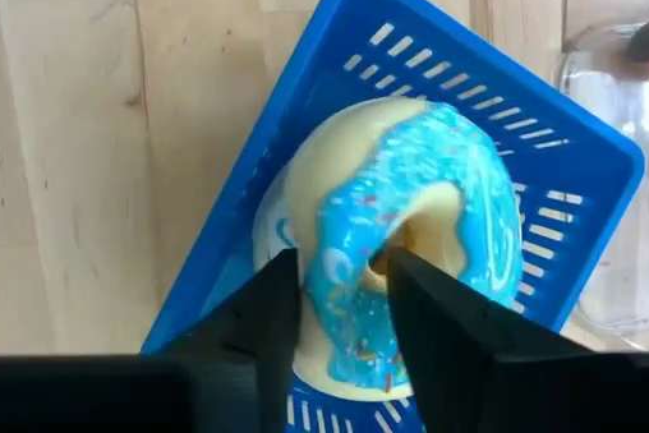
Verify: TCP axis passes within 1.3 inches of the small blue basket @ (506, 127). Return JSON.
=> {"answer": false}
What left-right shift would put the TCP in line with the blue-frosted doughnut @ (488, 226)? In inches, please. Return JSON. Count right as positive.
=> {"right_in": 1.3}
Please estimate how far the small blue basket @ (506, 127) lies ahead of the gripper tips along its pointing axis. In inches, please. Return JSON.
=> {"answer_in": 1.9}
